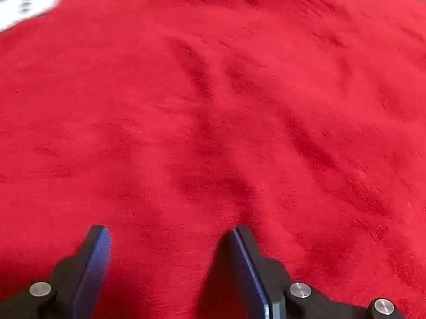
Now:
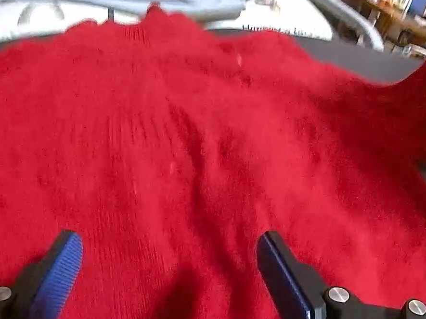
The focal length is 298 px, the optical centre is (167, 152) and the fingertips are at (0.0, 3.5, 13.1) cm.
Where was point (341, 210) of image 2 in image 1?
[387, 118]
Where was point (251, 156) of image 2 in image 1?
[264, 76]
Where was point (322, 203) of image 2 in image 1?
[362, 113]
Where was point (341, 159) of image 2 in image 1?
[376, 66]
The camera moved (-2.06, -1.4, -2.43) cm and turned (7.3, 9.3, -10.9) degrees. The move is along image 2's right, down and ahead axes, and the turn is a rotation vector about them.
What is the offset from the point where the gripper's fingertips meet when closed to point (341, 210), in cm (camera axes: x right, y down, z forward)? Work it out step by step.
Match in image 1: (387, 118)
Lens distortion: too large to triangulate
Depth ≈ 18.1 cm
Right of the camera ≈ 12.2 cm
Down from the camera ≈ 4.1 cm
From the fingertips = (right, down, depth) - fingertips = (12.2, 4.1, 18.1) - (0.0, 3.5, 13.1) = (12.2, 0.6, 5.0) cm
Between the fingers? no
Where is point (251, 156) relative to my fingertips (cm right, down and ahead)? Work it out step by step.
Match in image 1: (264, 76)
Lens distortion: too large to triangulate
Depth ≈ 19.6 cm
Right of the camera ≈ 5.7 cm
Down from the camera ≈ 0.3 cm
From the fingertips = (right, down, depth) - fingertips = (5.7, 0.3, 19.6) - (0.0, 3.5, 13.1) = (5.7, -3.2, 6.5) cm
Between the fingers? no
